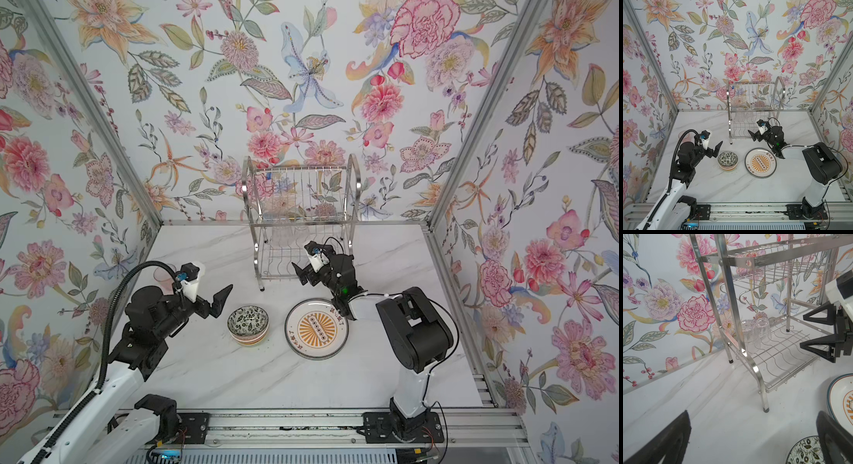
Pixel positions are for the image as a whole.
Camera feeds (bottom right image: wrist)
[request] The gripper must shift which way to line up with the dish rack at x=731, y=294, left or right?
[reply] left
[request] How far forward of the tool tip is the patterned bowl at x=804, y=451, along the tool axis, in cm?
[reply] approximately 5.8 cm
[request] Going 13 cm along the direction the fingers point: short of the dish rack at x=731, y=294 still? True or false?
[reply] true
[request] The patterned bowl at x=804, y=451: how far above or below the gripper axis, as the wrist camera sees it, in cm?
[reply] 16.0 cm down
